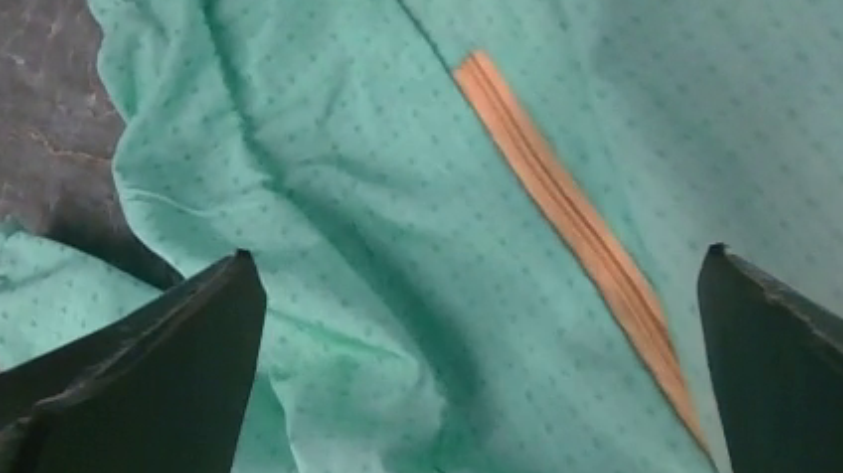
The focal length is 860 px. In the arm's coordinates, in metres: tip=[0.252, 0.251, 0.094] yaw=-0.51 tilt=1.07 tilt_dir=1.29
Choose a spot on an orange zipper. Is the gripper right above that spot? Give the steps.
Orange zipper: pixel (553, 191)
Spot straight below the gripper: (601, 280)
Offset right in the image ≈ -0.012 m
Offset up in the image ≈ 0.024 m
Image right, in the arm's axes = (cos(yaw), sin(yaw)) = (cos(-0.51), sin(-0.51)) = (0.873, -0.488)
Image up, in the arm's axes = (-sin(yaw), cos(yaw)) = (0.488, 0.873)
Move = offset right × image right + offset up × image up = -0.012 × (0.873, -0.488) + 0.024 × (0.488, 0.873) = (0.001, 0.027) m
New position = tip + move = (0.252, 0.251) + (0.001, 0.027) = (0.253, 0.278) m
Length of the move = √(0.001² + 0.027²) = 0.027 m
Lined up (within 0.02 m)? 0.027 ≥ 0.02, so no
